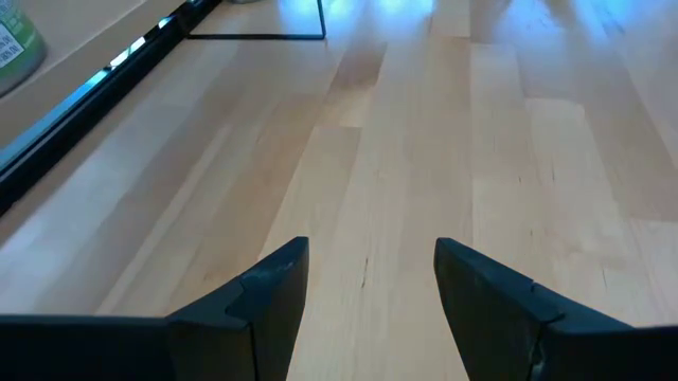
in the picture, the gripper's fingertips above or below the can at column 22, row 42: below
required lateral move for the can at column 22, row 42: left
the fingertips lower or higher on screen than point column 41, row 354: higher
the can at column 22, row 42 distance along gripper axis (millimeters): 43
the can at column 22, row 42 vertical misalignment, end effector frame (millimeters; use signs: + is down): -65
